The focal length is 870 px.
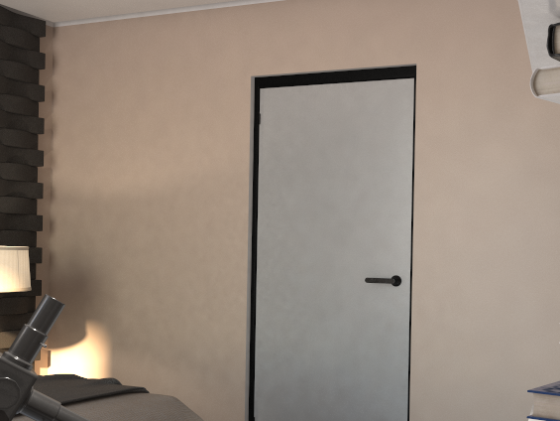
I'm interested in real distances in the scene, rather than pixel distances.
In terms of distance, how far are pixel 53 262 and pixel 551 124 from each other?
3236mm

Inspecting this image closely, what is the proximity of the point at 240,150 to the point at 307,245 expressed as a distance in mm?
680

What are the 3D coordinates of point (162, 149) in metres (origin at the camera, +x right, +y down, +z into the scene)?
(-0.70, -0.36, 5.30)

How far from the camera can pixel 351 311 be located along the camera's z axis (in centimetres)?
469

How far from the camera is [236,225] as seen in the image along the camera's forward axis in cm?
502

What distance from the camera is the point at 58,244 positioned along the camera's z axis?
566cm

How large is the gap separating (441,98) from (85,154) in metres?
2.34

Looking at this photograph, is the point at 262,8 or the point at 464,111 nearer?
the point at 464,111

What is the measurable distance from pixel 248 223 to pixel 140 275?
2.68 feet

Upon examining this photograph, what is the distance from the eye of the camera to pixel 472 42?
14.4ft

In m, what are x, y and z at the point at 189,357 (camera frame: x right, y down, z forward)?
(-0.53, 0.87, 5.13)

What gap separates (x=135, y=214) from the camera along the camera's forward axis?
5375 mm

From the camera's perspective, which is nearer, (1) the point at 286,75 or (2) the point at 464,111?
(2) the point at 464,111

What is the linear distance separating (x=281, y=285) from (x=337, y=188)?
2.10 ft

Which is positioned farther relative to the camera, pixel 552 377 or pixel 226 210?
pixel 226 210

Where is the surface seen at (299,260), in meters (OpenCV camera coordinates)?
(0.11, 0.28, 4.87)

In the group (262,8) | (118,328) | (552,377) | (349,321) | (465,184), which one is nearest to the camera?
(552,377)

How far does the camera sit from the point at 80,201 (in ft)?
18.3

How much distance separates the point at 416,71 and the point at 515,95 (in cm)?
54

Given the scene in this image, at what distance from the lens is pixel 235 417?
4964 millimetres

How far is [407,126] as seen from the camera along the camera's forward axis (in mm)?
4586

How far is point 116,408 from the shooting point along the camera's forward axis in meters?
2.98

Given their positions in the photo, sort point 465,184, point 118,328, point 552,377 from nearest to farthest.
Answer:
1. point 552,377
2. point 465,184
3. point 118,328
